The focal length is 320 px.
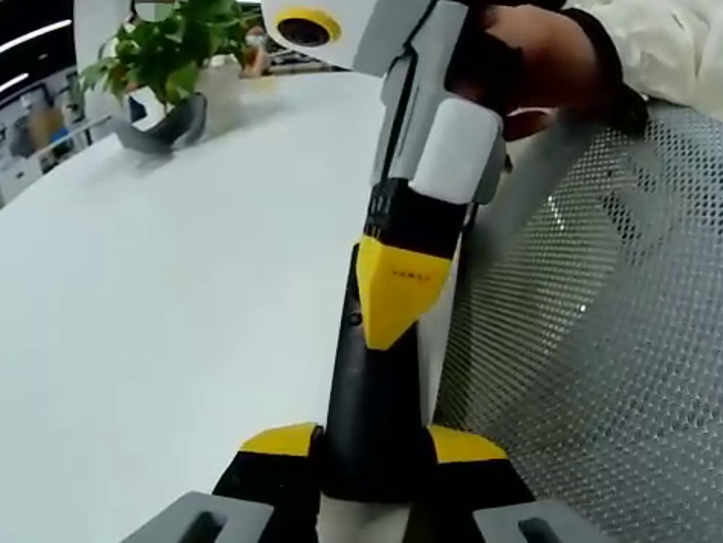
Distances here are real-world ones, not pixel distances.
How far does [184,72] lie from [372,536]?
2.076 ft

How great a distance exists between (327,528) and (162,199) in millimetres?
350

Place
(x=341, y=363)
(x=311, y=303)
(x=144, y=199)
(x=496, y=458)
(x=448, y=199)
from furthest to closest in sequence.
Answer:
1. (x=144, y=199)
2. (x=311, y=303)
3. (x=341, y=363)
4. (x=448, y=199)
5. (x=496, y=458)

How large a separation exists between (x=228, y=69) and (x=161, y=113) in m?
0.155

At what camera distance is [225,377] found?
5.81 inches

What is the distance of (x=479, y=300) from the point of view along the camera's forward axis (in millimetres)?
179

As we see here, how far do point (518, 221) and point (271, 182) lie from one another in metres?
0.243

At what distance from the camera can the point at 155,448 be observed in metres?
0.113

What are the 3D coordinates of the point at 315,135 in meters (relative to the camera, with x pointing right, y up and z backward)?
(-0.068, 0.197, -0.440)

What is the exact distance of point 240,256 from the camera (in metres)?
0.223

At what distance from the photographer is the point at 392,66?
4.97 inches

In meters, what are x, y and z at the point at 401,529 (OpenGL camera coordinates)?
(0.014, -0.097, -0.092)

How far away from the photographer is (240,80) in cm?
52.7

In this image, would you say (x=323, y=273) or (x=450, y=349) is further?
(x=323, y=273)

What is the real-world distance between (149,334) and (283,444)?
13.4 cm

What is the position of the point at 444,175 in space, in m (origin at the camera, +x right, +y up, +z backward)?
(0.025, 0.030, -0.095)

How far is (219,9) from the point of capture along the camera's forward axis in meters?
0.397

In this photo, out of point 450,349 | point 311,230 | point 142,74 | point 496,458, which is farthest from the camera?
point 142,74

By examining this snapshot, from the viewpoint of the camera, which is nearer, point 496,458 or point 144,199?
point 496,458

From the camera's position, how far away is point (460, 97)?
8.7cm

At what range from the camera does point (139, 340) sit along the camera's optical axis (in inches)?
6.44

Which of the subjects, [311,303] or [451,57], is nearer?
[451,57]
